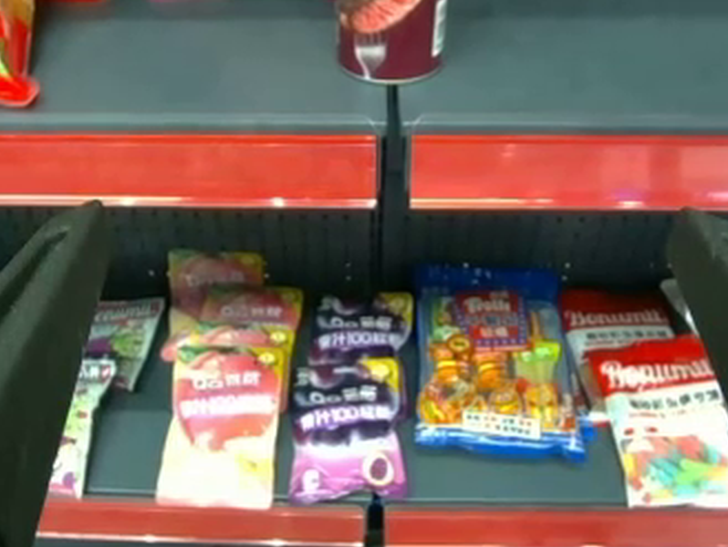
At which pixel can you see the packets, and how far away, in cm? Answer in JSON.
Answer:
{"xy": [352, 395], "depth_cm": 75.3}

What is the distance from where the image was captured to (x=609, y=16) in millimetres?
511

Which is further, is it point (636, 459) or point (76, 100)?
point (636, 459)

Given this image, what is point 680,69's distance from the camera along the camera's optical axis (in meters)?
0.45

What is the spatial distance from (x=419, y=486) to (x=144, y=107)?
17.65 inches

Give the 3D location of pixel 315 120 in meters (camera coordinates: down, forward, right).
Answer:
(-0.085, 0.402, -0.027)

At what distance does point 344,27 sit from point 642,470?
0.52 m

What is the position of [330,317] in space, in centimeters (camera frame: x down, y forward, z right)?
(5.0, 82.9, -3.8)

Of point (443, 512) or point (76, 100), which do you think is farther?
point (443, 512)

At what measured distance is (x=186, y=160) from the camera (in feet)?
1.31

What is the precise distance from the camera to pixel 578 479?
0.71m

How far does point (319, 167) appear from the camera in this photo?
39.9 centimetres

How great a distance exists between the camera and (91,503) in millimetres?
682

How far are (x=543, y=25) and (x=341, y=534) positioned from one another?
474 millimetres

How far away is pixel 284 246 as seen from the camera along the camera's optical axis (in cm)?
86.3

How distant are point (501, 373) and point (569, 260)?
19.8 cm

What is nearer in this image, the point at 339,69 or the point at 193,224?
the point at 339,69

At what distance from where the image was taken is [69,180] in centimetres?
40.2
